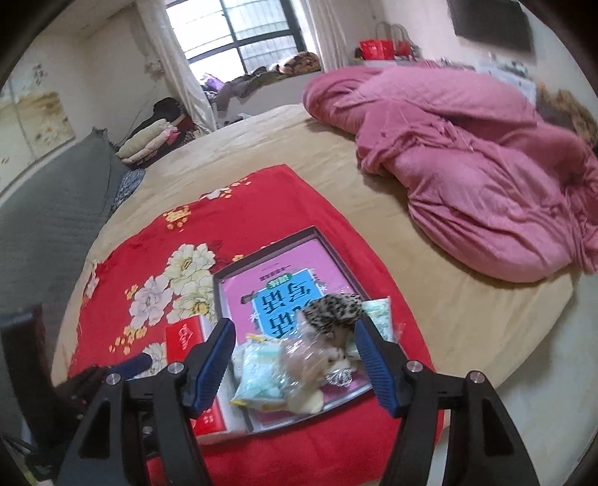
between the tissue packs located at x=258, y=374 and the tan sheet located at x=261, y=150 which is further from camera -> tan sheet
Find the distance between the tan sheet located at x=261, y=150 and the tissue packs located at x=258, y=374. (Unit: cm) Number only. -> 90.2
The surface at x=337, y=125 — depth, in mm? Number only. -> 804
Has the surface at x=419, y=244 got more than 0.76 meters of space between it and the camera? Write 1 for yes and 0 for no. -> 0
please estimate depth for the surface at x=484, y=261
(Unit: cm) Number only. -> 28.4
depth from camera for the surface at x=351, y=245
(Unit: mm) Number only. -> 413
